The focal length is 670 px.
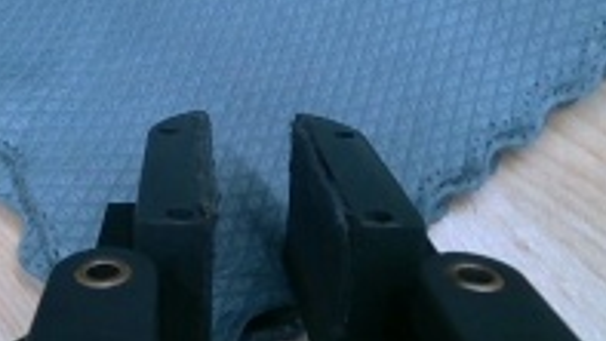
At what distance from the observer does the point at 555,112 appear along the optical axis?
12.8 centimetres

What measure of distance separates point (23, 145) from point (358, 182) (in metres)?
0.055

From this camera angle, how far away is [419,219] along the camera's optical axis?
7.5 centimetres

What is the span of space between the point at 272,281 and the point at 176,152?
0.025 metres

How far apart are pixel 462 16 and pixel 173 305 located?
0.244 feet

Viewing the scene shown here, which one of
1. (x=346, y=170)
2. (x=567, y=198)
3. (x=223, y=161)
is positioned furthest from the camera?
(x=567, y=198)

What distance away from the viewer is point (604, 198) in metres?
0.125

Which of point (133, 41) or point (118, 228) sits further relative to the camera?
point (133, 41)

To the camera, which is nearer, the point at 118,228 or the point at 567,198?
the point at 118,228

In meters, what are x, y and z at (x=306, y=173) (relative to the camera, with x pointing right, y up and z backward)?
(0.000, 0.000, -0.087)

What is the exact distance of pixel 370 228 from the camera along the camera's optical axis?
7.3 centimetres

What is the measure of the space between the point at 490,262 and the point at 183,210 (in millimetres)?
33

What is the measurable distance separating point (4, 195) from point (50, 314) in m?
0.048

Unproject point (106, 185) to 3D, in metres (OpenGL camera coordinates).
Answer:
(-0.030, -0.002, -0.099)

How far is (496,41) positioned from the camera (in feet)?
0.384

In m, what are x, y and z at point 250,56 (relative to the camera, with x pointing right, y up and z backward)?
(-0.009, 0.020, -0.115)

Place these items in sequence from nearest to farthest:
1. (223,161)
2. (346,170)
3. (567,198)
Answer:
(346,170), (223,161), (567,198)

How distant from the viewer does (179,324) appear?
2.84 inches

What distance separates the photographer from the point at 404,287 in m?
0.075

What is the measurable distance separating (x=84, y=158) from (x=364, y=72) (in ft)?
0.157

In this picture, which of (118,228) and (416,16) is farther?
(416,16)

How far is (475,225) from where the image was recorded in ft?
0.383

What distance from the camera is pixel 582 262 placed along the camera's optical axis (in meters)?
0.119
